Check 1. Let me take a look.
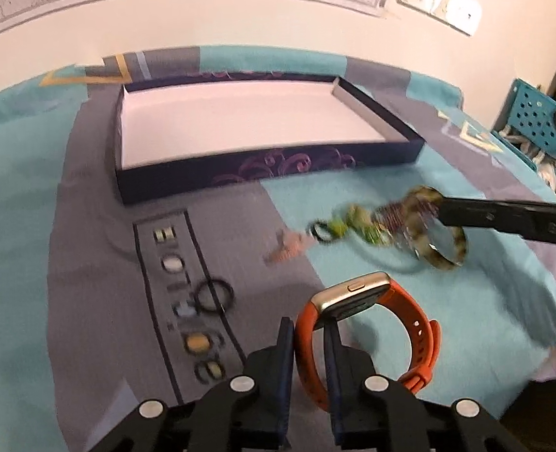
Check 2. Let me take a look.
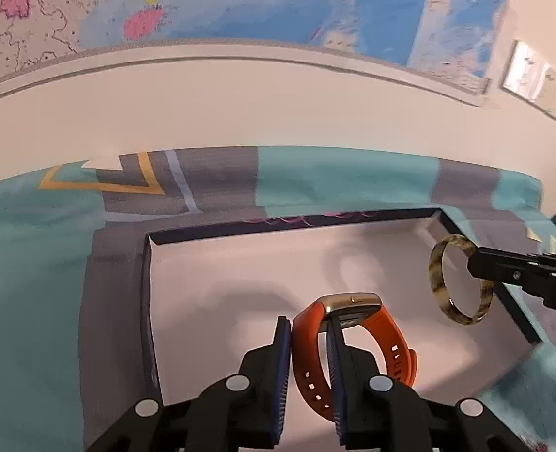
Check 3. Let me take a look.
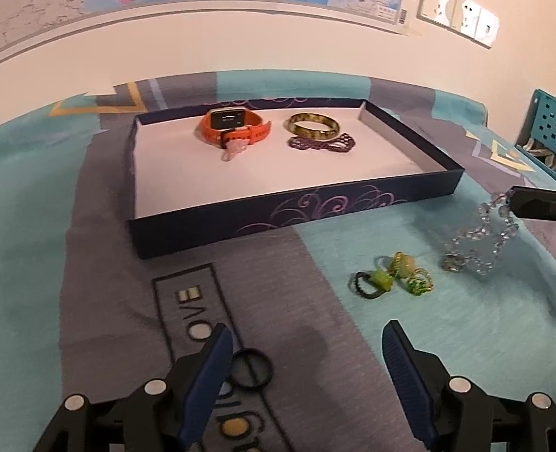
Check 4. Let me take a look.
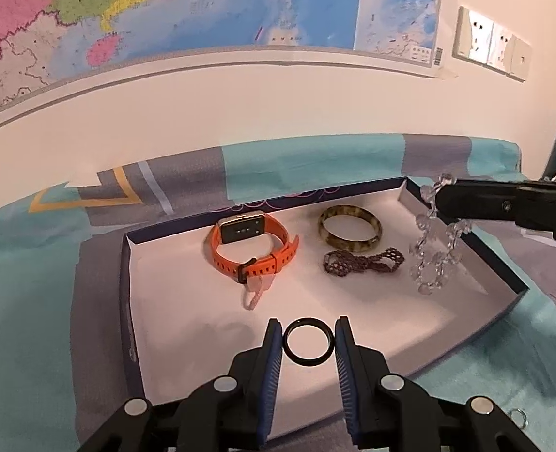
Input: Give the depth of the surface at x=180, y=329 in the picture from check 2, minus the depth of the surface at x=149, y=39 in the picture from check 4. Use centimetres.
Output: -4.4
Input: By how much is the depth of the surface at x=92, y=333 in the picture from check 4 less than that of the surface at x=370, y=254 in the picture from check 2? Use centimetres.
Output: 8.4
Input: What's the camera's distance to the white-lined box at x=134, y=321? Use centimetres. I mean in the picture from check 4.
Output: 17.9
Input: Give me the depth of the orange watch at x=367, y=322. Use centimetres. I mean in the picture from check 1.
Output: 16.1
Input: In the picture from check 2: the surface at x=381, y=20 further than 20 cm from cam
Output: Yes.
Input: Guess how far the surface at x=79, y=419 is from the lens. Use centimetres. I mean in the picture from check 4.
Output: 13.0
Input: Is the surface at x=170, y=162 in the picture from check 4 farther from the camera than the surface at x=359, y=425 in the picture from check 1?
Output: Yes.
